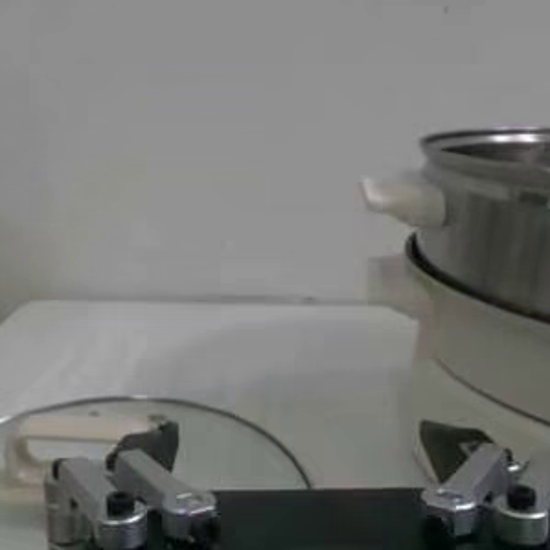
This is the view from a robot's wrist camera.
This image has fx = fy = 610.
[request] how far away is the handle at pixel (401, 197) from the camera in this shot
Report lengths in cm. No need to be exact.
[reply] Estimated at 36 centimeters.
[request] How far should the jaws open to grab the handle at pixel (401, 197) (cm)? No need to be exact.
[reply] Close to 5 centimeters.
